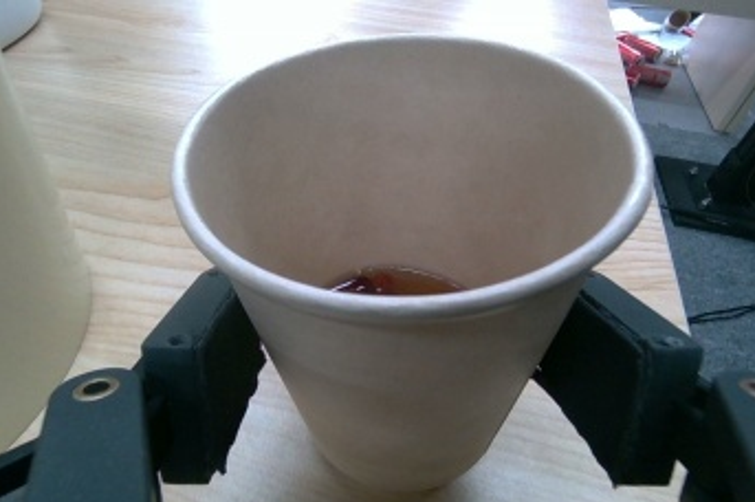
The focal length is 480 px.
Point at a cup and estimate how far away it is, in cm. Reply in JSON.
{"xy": [434, 155], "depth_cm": 9.7}
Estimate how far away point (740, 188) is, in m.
1.075
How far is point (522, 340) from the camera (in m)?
0.061
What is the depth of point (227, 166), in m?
0.078
